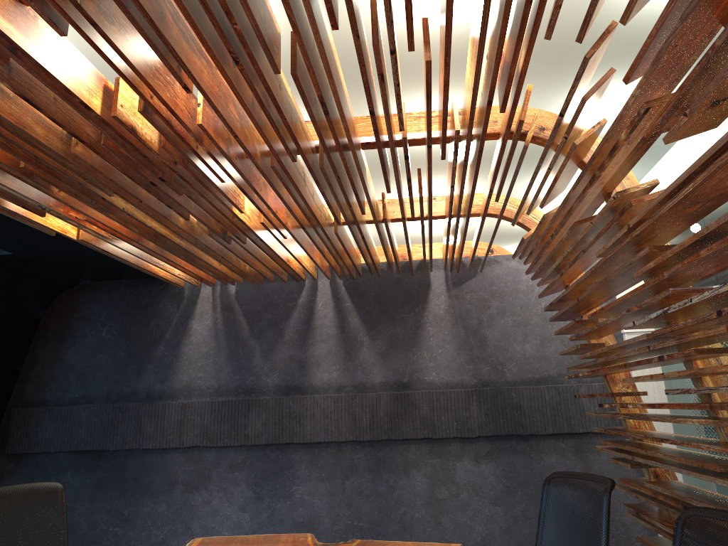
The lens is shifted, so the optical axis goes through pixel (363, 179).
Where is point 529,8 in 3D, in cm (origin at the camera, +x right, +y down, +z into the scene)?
(59, -60, 221)

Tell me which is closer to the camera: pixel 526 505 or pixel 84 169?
pixel 84 169

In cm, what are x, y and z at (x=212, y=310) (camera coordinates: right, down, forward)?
(-167, 144, 684)

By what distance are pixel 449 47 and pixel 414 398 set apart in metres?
4.74

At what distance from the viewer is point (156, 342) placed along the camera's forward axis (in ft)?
22.3

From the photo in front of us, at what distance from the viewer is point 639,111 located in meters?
2.43

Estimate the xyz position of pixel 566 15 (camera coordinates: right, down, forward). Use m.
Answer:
(1.10, -0.89, 3.38)

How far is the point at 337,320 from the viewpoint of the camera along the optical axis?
6657 mm

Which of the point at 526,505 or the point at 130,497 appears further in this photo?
the point at 130,497

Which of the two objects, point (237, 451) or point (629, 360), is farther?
point (237, 451)

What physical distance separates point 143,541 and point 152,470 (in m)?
0.64

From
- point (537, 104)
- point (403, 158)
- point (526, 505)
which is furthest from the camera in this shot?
point (526, 505)

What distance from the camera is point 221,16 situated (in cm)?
226

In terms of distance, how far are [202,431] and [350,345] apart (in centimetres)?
174

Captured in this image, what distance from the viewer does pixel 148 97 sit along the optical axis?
275 cm

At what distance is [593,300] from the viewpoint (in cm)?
409

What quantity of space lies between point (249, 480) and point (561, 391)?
3.22 meters

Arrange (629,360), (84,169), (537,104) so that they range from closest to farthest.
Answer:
(84,169)
(629,360)
(537,104)

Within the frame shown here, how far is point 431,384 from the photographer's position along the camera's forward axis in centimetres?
634

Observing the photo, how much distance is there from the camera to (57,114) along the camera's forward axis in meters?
2.89

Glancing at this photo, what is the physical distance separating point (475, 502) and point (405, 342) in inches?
63.7

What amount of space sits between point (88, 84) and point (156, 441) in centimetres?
488

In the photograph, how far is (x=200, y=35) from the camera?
7.43 ft
